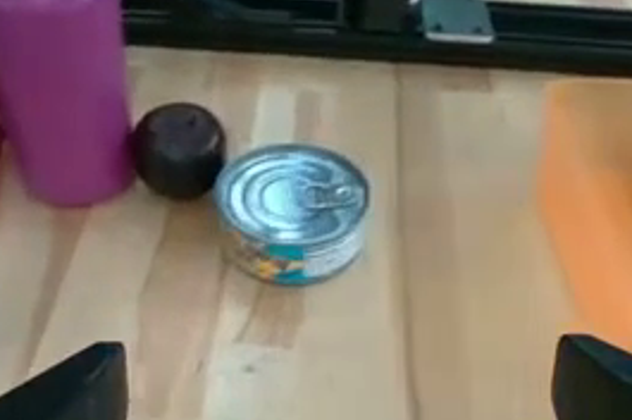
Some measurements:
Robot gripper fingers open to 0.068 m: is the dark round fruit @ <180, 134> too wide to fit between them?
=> Nope
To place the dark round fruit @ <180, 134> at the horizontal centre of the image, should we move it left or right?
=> right
